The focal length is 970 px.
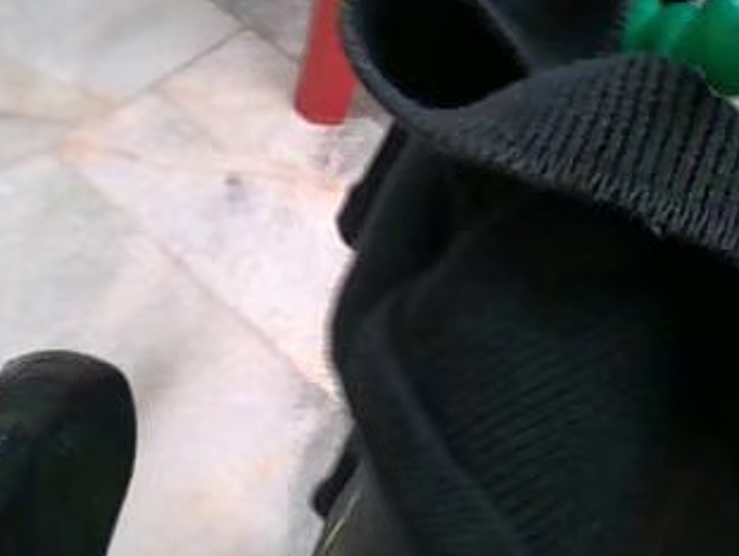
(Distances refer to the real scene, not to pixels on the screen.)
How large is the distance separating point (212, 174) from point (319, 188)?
4.81 inches

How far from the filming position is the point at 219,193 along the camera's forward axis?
1.08m

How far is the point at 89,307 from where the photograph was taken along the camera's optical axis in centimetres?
96.5

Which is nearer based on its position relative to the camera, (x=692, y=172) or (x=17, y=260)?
(x=692, y=172)

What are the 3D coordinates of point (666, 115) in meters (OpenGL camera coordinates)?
(0.027, 0.015, -0.089)

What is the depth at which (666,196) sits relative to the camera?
8.3cm

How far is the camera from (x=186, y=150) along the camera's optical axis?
1108mm

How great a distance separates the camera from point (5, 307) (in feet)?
3.12

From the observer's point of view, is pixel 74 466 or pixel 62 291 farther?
pixel 62 291

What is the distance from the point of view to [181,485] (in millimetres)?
870

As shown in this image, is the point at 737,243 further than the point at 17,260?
No

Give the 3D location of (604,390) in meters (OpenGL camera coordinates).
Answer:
(0.023, -0.011, -0.094)

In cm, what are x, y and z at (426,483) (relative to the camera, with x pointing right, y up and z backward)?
(0.5, -2.0, -9.0)

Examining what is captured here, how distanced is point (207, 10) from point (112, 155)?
27.5cm

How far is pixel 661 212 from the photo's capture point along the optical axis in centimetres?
8.2

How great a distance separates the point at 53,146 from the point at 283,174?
0.26 meters

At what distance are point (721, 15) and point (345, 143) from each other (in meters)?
1.08

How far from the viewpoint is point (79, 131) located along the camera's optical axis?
1095 millimetres

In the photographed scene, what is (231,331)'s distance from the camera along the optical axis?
38.57 inches

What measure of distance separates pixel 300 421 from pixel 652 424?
2.807 feet

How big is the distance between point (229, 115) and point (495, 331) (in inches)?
42.85
